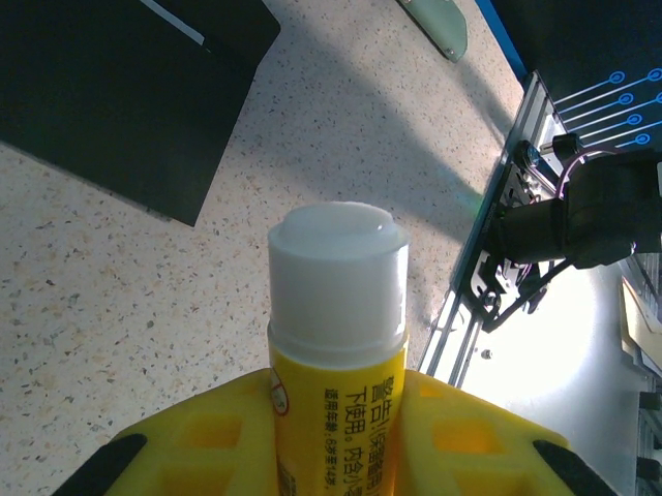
The glue stick at (337, 309) — depth?
A: 23.1 cm
B: 11.7 cm
C: 45.5 cm
D: 6.0 cm
-> D: 6.0 cm
What is the distance between the spot at (210, 88) and the spot at (624, 458), measured point to point?
A: 73.7 cm
B: 24.7 cm
C: 51.1 cm
D: 35.5 cm
-> A: 73.7 cm
The glue stick at (337, 309) from the spot at (467, 126), distance?
A: 23.9 cm
B: 43.5 cm
-> B: 43.5 cm
Any idea how far the spot at (629, 436) is from the spot at (168, 181)?
A: 53.4 cm
B: 75.1 cm
-> B: 75.1 cm
whether the spot at (584, 431) is farther from the viewer than the spot at (210, 88)
A: No
B: Yes
-> B: Yes
How much distance lies between the spot at (463, 19) and the spot at (584, 431), point to point?
A: 53.4 cm
B: 12.2 cm
C: 25.5 cm
D: 5.8 cm
-> A: 53.4 cm
Say how much deeper the spot at (629, 436) sits than the spot at (168, 181).
A: 69.3 cm
B: 39.4 cm
-> B: 39.4 cm
Less than 100 cm between the lens and the spot at (467, 126)?
A: No
B: Yes
-> B: Yes
